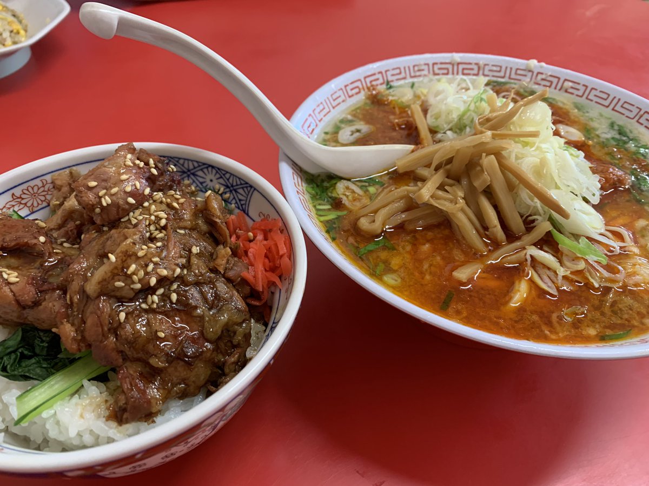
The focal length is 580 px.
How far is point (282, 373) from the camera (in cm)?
30.4
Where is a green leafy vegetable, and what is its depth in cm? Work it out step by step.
Location: (55, 388)
Opposite edges: (13, 423), (97, 362)
Size in the image = sqrt((97 - 13)^2 + (423 - 362)^2) = 104 px
True size: about 4.4 cm
Distance = focal length * true size / size in the image = 580 * 4.4 / 104 = 24.5 cm
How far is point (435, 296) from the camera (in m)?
0.302
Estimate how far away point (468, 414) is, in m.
0.290
